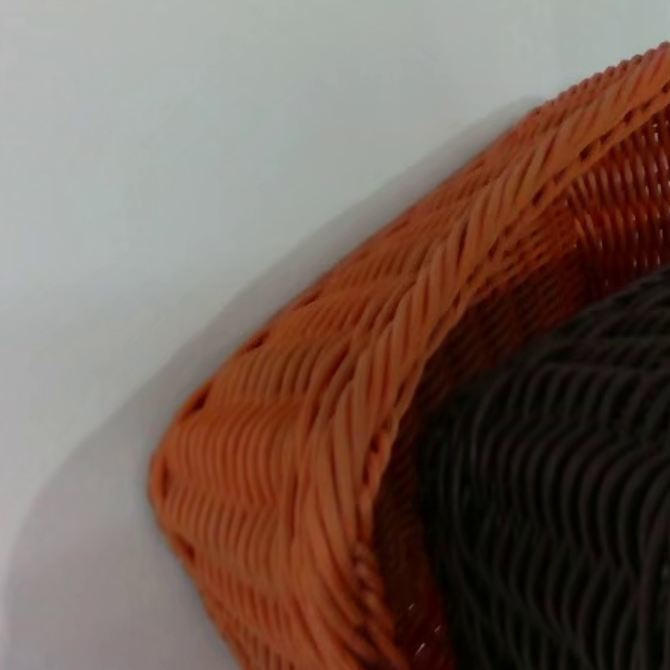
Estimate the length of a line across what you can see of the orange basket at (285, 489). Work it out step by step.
Real span ~ 22.7 cm
Edge pixels: (242, 662), (660, 45)
Apparent span = sqrt((660 - 242)**2 + (662 - 45)**2) = 745 px
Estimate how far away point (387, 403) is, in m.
0.171
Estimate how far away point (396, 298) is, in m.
0.197
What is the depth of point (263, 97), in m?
0.258
